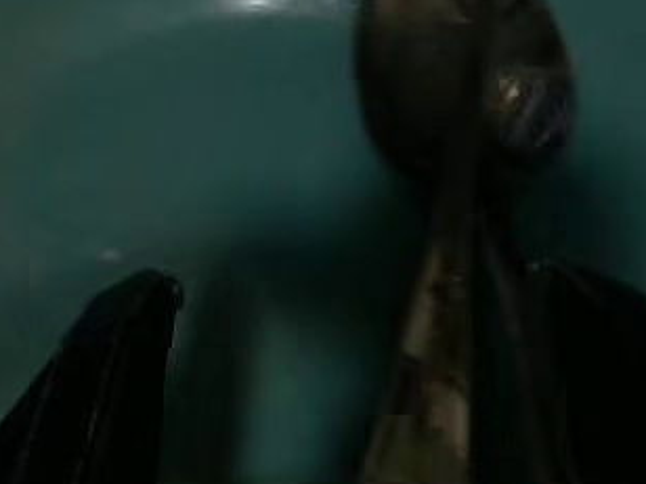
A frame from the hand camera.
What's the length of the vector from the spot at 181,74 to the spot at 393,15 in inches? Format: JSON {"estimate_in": 1.7}
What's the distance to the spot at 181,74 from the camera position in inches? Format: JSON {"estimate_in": 6.5}
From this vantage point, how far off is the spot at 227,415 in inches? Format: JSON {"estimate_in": 5.3}
